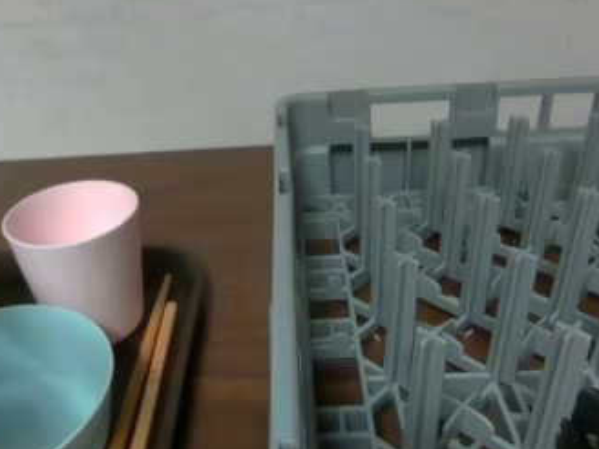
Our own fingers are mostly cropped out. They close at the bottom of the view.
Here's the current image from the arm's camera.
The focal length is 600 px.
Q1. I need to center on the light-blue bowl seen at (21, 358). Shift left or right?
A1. Pretty sure it's left.

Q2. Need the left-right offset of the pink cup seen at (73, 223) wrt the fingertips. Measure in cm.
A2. Looks like 12.1 cm to the left.

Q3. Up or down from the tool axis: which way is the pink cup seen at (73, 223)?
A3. To aim directly at the pink cup seen at (73, 223), the end effector must shift, in its own frame, down.

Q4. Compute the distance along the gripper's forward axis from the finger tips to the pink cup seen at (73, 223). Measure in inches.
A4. Something like 10.7 in.

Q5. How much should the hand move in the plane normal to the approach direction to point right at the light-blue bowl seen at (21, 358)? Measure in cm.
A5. Move the gripper 13.7 cm to the left and 13.4 cm down.

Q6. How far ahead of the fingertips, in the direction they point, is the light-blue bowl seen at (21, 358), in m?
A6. Roughly 0.201 m.

